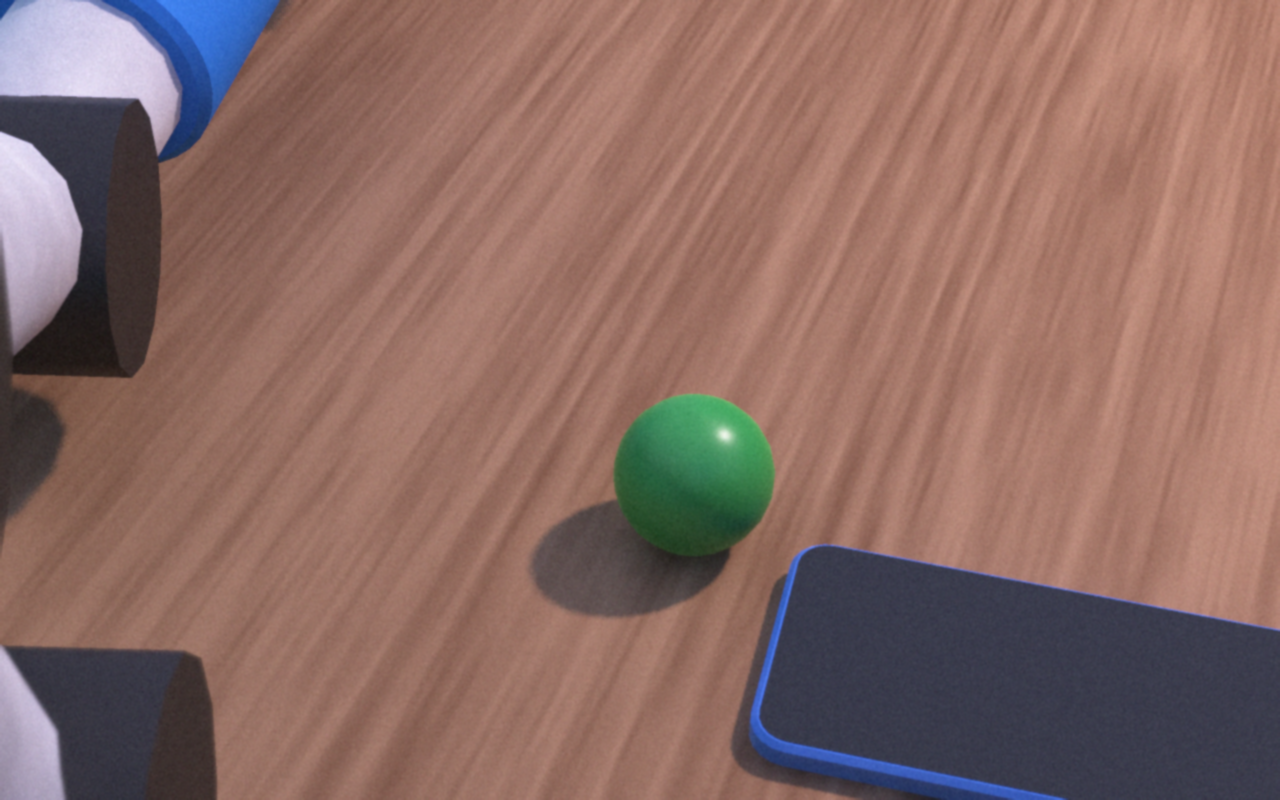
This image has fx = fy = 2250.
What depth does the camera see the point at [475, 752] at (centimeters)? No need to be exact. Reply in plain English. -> Estimated at 55 centimeters.
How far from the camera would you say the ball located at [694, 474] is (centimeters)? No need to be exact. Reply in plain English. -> Approximately 57 centimeters.
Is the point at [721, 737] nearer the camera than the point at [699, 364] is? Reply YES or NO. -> YES.
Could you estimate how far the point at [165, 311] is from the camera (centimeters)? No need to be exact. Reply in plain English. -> Depth: 67 centimeters.
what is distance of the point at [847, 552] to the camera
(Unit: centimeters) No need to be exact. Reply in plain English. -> 59 centimeters from the camera.
